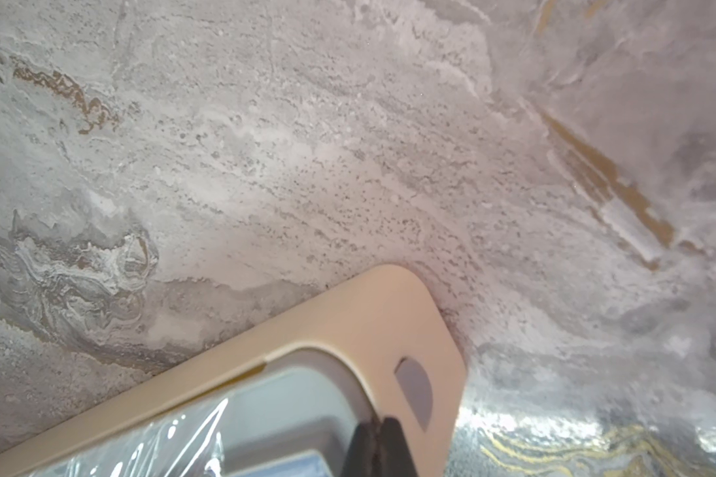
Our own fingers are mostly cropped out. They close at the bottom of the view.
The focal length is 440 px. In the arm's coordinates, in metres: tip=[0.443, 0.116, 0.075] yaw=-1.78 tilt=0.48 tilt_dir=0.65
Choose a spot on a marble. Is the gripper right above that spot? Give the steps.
Marble: at (591, 63)
Spot straight below the gripper: (410, 380)
Error right in the image ~ 0.040 m
Error up in the image ~ 0.081 m
Image right, in the arm's axes = (cos(yaw), sin(yaw)) = (cos(-1.78), sin(-1.78)) = (-0.208, -0.978)
Image up, in the arm's axes = (-sin(yaw), cos(yaw)) = (0.978, -0.208)
Move = error right * image right + error up * image up = 0.040 * (-0.208, -0.978) + 0.081 * (0.978, -0.208) = (0.071, -0.056) m
New position = tip + move = (0.443, 0.116) + (0.071, -0.056) = (0.514, 0.060) m
Distance to move = sqrt(0.071**2 + (-0.056)**2) = 0.090 m
Lined up (within 0.02 m)? 0.090 >= 0.02, so no
